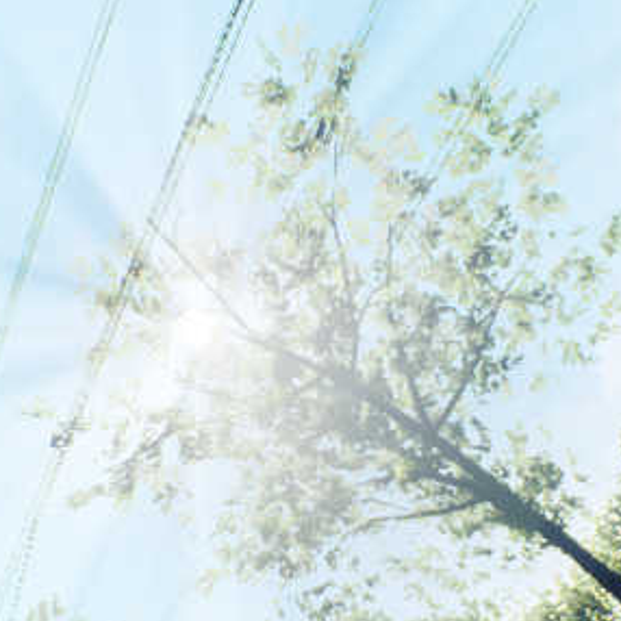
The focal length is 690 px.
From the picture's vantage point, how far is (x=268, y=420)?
19.3 metres

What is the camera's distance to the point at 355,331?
2087 centimetres

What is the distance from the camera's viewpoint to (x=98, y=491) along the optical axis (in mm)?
22579

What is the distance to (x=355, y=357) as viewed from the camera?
2096cm

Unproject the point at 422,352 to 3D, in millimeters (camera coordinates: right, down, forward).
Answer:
(3083, 1296, 19248)

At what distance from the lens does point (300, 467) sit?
81.6 ft

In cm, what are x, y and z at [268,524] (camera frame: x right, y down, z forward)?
(-137, 707, 2186)

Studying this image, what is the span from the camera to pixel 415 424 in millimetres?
21027

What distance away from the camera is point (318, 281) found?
68.6ft

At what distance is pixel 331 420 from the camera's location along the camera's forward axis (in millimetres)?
20842

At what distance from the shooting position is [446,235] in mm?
23344
